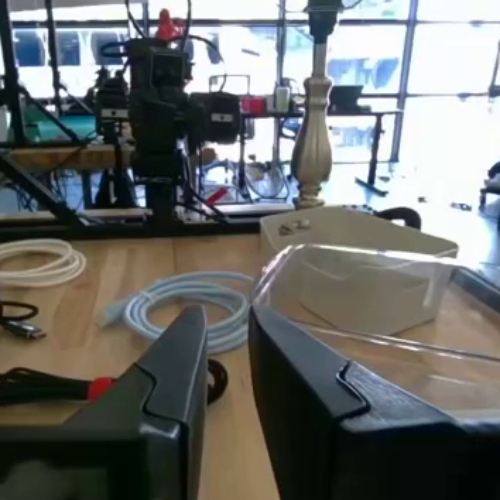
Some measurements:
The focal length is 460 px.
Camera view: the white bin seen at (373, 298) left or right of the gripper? Right
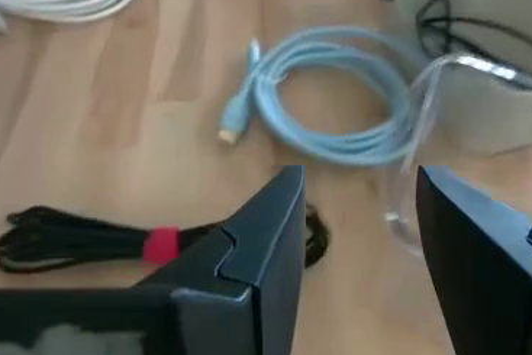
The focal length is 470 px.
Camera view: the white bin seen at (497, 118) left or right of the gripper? Right
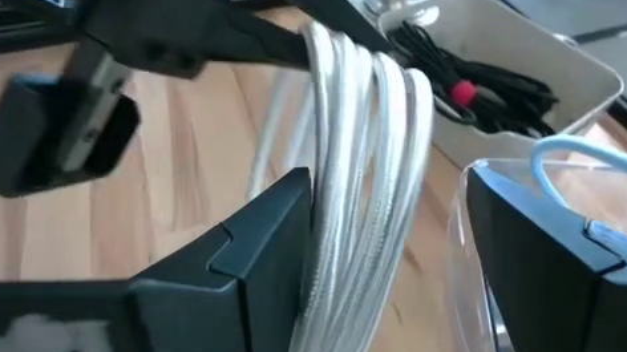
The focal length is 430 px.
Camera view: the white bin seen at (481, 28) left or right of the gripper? Right
